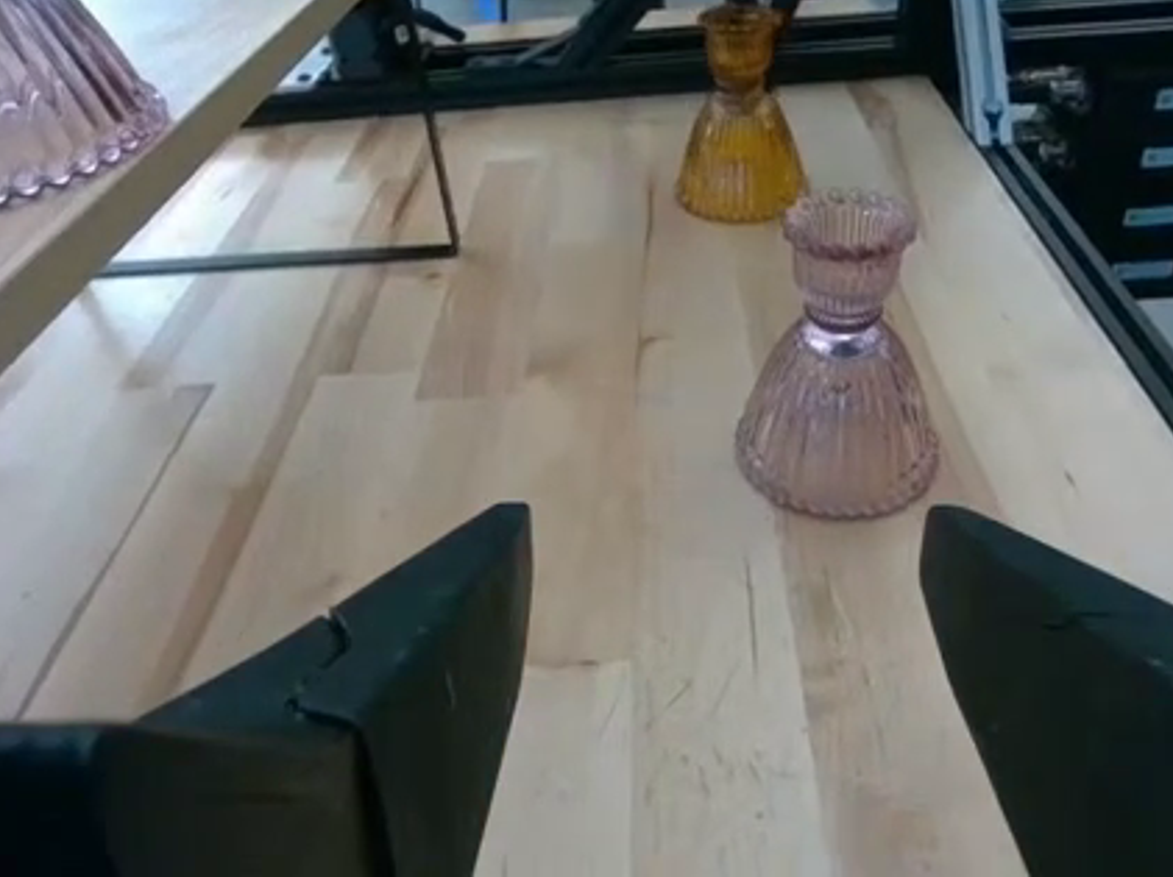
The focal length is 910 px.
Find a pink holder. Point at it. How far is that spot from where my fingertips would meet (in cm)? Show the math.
Where the fingertips would meet: at (732, 542), depth: about 11.0 cm
Pink holder: at (845, 363), depth: about 28.0 cm
Ahead = object depth - fingertip depth = 28.0 - 11.0 = 17.0 cm
Right of the fingertips: about 5.1 cm
Down from the fingertips: about -2.6 cm
Straight-line distance = sqrt(ahead^2 + right^2 + down^2) = sqrt(17.0^2 + 5.1^2 + (-2.6)^2) = 17.9 cm
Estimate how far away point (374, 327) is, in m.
0.397
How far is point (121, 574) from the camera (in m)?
0.293
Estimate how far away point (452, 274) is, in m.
0.429
